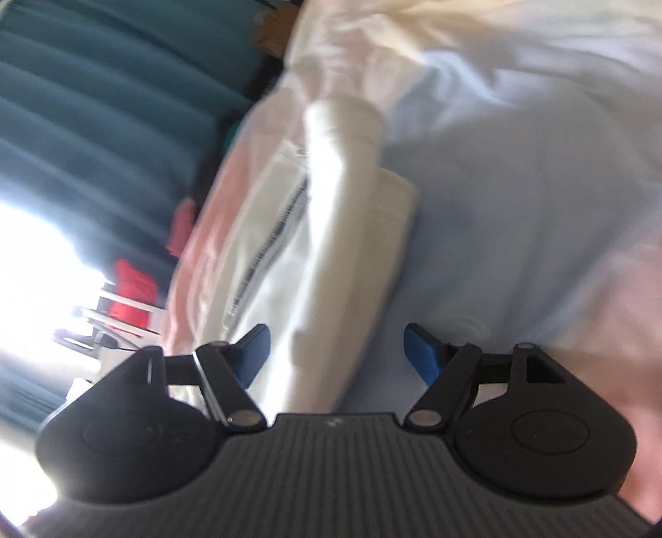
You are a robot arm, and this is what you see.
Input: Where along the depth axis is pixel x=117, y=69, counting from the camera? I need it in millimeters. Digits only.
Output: 1000
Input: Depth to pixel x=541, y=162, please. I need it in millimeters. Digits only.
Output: 129
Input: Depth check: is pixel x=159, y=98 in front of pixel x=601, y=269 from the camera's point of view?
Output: no
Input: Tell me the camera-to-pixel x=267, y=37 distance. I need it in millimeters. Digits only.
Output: 1081
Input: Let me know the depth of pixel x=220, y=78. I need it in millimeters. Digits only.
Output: 1286
